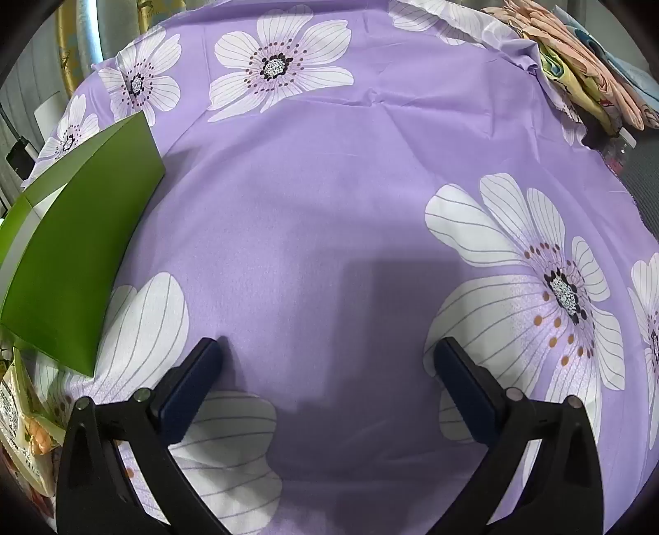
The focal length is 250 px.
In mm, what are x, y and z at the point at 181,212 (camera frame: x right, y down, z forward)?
(-107, -40, 156)

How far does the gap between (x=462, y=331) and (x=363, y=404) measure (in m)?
0.059

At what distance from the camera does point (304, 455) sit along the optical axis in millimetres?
80

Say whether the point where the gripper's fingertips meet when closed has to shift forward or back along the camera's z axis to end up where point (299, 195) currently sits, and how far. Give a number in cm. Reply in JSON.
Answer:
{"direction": "forward", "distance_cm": 3.1}

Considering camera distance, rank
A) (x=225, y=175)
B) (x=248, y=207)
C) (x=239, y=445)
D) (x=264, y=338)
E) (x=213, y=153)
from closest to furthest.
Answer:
(x=239, y=445) < (x=264, y=338) < (x=248, y=207) < (x=225, y=175) < (x=213, y=153)

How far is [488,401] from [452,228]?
0.106 metres

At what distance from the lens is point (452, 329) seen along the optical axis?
109 millimetres

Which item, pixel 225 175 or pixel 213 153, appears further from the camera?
pixel 213 153

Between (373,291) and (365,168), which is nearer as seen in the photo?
(373,291)

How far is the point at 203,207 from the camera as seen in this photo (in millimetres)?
157

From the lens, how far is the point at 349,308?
116 millimetres

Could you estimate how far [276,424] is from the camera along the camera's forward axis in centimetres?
8.7

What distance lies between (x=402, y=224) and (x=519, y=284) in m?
0.081

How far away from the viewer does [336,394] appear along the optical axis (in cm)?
9.4

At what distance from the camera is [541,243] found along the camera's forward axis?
0.489 feet

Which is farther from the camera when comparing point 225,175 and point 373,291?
point 225,175

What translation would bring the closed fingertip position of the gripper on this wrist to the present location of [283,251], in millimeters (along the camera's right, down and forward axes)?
(-27, -46, 5)

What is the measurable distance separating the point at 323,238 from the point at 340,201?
0.105 ft

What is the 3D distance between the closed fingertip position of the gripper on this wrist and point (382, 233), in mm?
64

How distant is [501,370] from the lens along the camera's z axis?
96 millimetres

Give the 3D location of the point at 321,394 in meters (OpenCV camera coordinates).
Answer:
(-0.004, 0.052, 0.094)

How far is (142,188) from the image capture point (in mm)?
156

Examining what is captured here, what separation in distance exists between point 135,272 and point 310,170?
0.143 m

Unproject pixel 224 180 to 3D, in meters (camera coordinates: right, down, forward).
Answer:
(-0.082, -0.068, 0.173)

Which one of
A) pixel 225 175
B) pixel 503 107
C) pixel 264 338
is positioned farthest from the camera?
pixel 503 107

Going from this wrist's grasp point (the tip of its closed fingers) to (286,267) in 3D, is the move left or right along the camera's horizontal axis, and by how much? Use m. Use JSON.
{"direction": "left", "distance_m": 0.024}

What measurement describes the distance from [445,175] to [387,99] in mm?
161
